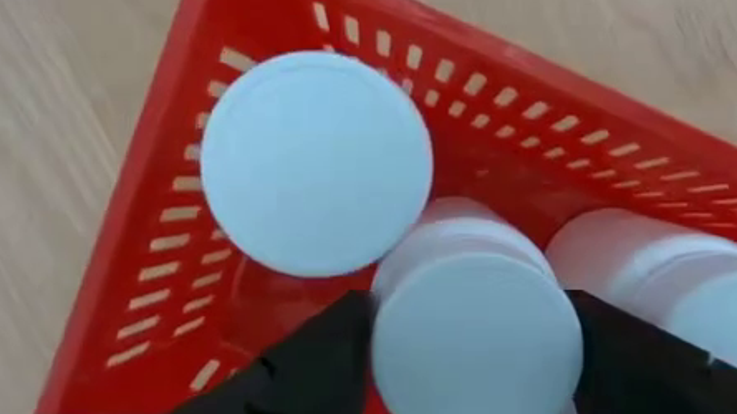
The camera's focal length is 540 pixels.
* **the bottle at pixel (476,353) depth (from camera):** 0.083 m.
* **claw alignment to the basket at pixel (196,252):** Left by 0.062 m, then up by 0.004 m.
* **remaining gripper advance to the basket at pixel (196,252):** 0.020 m.
